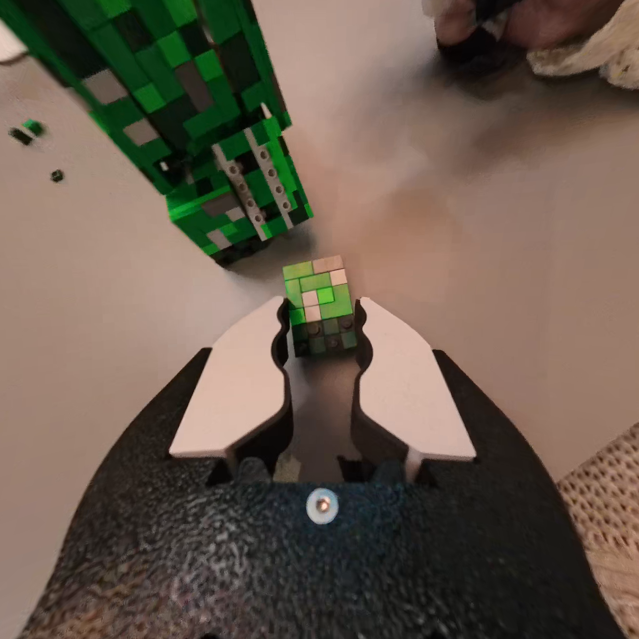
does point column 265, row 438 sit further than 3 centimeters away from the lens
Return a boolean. true
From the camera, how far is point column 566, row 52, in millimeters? 157 millimeters
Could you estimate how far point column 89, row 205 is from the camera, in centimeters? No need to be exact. 21 centimeters
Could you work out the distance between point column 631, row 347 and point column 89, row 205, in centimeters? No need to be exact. 35 centimeters
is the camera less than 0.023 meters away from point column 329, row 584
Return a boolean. false
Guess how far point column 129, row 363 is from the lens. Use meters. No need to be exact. 0.17 meters
